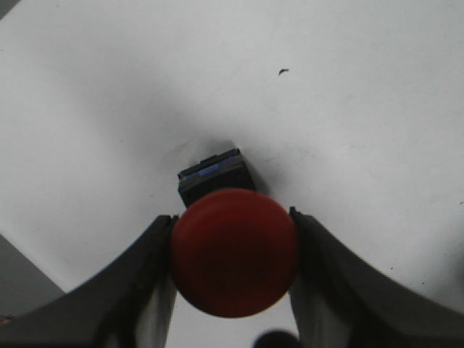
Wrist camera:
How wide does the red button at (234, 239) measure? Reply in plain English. Maybe 3.8 cm.
